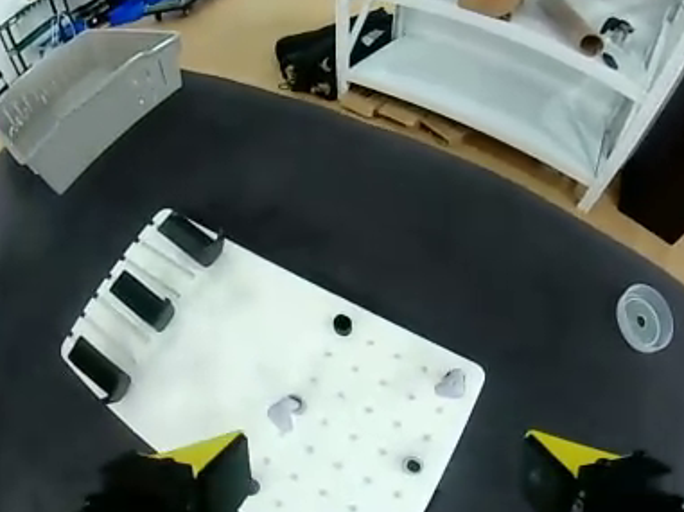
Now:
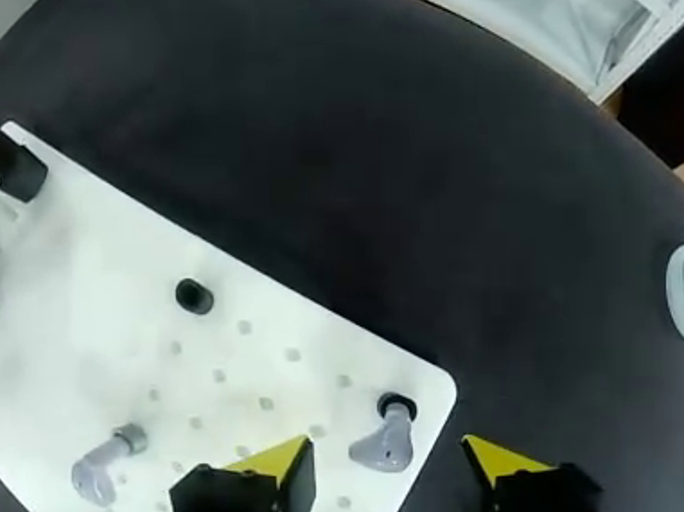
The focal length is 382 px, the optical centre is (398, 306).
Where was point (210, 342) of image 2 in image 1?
[350, 350]
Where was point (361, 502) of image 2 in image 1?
[436, 437]
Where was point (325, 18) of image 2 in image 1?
[392, 167]
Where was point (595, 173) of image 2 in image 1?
[561, 253]
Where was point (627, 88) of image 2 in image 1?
[624, 173]
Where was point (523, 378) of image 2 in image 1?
[523, 370]
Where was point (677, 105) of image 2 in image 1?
[669, 180]
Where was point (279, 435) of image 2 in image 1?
[389, 399]
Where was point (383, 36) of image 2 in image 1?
[428, 180]
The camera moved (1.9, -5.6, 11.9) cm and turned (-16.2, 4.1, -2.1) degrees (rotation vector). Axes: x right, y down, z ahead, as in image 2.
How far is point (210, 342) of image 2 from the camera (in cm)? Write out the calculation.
Same point in image 1: (350, 350)
Lens distortion: too large to triangulate
Depth by eye ≈ 12.6 cm
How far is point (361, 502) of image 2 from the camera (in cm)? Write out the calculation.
Same point in image 1: (436, 437)
Lens distortion: too large to triangulate
Depth by eye ≈ 12.7 cm
